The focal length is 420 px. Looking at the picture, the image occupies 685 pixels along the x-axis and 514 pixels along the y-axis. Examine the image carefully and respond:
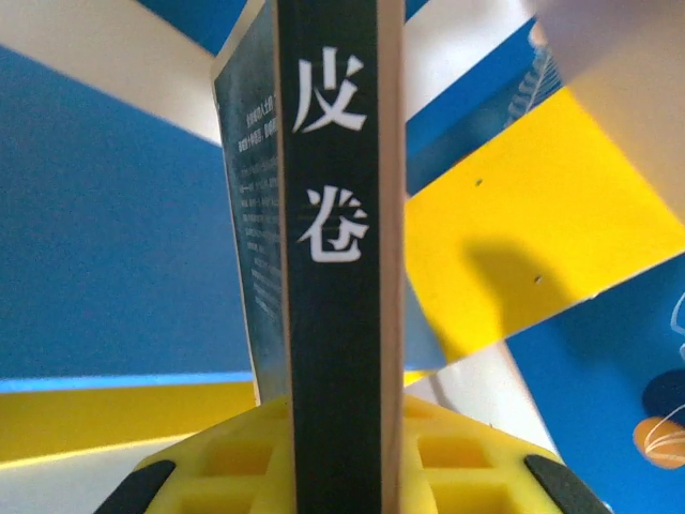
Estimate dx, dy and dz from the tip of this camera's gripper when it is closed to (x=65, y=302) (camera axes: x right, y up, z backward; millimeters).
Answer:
(-128, 14, -96)

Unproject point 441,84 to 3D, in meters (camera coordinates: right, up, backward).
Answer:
(0.137, 0.239, -0.582)

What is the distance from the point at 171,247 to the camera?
0.255 metres

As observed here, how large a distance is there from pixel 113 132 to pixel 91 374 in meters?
0.162

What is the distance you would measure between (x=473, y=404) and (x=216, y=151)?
0.616 meters

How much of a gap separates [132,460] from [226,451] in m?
0.294

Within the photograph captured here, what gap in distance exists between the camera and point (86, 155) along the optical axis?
242 mm

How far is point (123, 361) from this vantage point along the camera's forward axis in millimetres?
196

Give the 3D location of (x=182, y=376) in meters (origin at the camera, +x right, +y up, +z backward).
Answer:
(-0.083, -0.062, -0.216)

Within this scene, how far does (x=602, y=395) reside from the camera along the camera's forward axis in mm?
615

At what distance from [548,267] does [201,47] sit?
0.434 m

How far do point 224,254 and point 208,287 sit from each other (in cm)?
3.4

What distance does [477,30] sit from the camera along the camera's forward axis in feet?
1.732

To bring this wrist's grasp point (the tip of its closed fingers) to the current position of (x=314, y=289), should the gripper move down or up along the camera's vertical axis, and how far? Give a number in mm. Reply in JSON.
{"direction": "up", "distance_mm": 31}

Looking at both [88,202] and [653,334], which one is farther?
[653,334]

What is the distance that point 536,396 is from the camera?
0.671 metres

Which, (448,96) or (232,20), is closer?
(232,20)

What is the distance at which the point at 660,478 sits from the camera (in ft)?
1.801

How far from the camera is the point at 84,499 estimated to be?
272mm

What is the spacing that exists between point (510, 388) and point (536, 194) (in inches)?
15.79

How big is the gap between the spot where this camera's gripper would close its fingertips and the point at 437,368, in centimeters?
37.5

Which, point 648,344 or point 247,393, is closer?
point 247,393

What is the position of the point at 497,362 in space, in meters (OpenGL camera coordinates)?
(0.267, -0.184, -0.727)

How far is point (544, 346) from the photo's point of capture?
2.248 ft

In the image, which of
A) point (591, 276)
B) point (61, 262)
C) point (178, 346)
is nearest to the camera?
point (61, 262)

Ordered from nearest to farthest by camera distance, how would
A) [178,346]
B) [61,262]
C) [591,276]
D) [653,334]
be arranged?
[61,262] → [178,346] → [591,276] → [653,334]

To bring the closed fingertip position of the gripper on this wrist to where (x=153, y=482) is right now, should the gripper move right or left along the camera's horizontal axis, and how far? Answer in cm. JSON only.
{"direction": "left", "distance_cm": 2.8}
